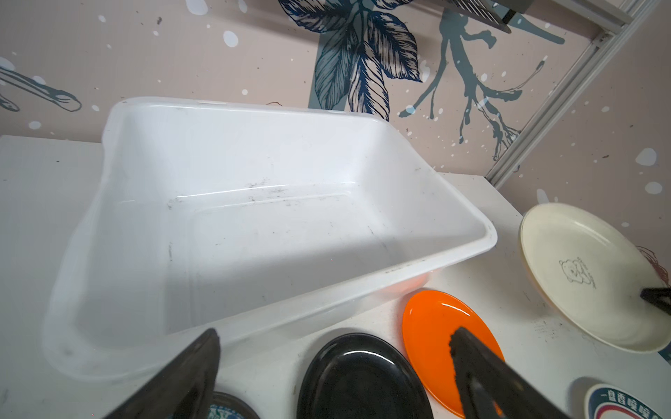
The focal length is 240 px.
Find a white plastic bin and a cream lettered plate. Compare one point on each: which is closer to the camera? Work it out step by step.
White plastic bin: pixel (264, 220), depth ≈ 40.3 cm
Cream lettered plate: pixel (590, 272), depth ≈ 34.9 cm
Comparison: 34.9 < 40.3
Answer: cream lettered plate
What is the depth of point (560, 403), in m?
0.324
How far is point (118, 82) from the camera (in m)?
0.400
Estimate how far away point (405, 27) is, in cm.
46.0
